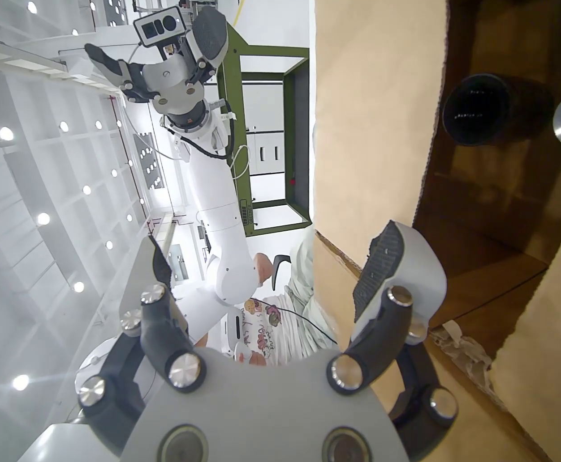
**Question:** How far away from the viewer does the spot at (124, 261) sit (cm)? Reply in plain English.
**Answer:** The camera sees the spot at (124, 261) at a depth of 583.6 cm.

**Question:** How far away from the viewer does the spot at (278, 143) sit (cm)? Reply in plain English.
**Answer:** The camera sees the spot at (278, 143) at a depth of 167.2 cm.

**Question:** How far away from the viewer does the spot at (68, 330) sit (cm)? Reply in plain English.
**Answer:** The camera sees the spot at (68, 330) at a depth of 394.2 cm.

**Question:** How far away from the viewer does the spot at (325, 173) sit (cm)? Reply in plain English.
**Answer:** The camera sees the spot at (325, 173) at a depth of 20.2 cm.

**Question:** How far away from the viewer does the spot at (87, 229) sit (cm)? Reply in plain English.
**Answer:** The camera sees the spot at (87, 229) at a depth of 473.9 cm.

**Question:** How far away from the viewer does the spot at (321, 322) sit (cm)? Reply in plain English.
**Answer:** The camera sees the spot at (321, 322) at a depth of 74.4 cm.

